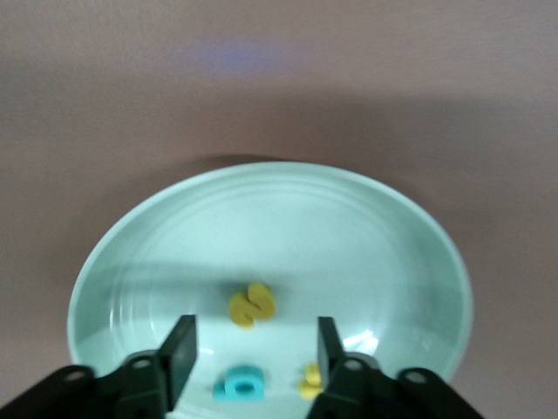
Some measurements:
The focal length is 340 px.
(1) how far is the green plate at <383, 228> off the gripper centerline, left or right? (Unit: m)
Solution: right: 0.061 metres
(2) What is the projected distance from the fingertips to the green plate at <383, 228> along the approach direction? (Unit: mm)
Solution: approximately 8 millimetres
